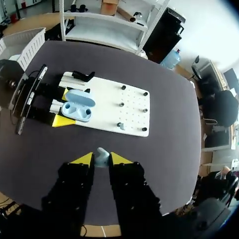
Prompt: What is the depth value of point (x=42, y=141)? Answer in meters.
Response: 0.223m

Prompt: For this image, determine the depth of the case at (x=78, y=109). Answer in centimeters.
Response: 13.1cm

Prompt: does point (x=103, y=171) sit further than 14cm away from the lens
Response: yes

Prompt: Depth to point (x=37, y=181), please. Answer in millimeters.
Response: 188mm

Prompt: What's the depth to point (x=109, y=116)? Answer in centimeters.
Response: 29.1cm

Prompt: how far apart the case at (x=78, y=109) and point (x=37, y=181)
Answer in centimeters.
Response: 26.1cm

